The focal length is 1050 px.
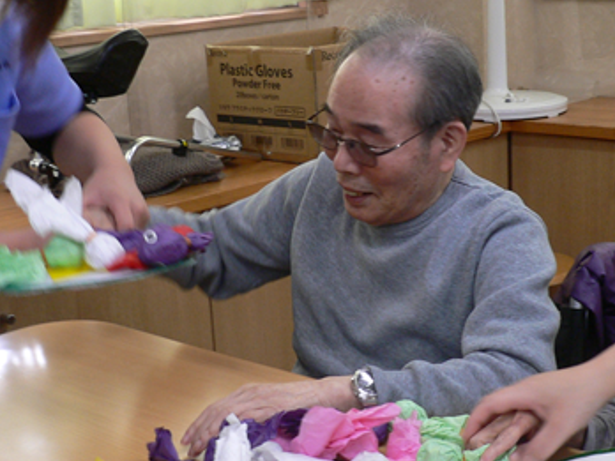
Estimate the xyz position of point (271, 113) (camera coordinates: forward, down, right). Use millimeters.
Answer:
(2971, -329, -102)

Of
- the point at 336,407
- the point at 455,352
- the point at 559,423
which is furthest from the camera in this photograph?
the point at 455,352

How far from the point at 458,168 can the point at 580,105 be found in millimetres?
2061

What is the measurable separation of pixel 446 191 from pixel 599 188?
1693mm

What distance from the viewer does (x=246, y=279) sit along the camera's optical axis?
6.28ft

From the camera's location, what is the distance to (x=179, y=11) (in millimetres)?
3137

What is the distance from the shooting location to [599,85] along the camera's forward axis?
12.2 feet

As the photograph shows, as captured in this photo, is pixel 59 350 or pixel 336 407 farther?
pixel 59 350

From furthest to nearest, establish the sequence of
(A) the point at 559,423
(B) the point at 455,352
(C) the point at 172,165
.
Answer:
(C) the point at 172,165, (B) the point at 455,352, (A) the point at 559,423

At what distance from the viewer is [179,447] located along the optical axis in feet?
4.36

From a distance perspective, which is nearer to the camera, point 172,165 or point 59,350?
point 59,350

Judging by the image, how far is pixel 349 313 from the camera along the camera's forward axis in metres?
1.72

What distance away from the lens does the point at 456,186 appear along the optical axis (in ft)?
5.54

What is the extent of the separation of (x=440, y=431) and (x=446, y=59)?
67 centimetres

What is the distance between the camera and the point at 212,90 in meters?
3.12

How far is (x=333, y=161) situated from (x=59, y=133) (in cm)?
46

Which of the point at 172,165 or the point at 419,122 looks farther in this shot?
the point at 172,165

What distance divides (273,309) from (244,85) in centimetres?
66

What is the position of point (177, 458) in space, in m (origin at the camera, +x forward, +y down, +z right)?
(1.24, 0.27, -0.15)

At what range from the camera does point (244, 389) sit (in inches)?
54.0

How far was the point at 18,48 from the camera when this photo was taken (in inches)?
61.8

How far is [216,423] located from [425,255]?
1.61 feet

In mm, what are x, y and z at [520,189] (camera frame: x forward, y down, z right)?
(3462, -135, 709)
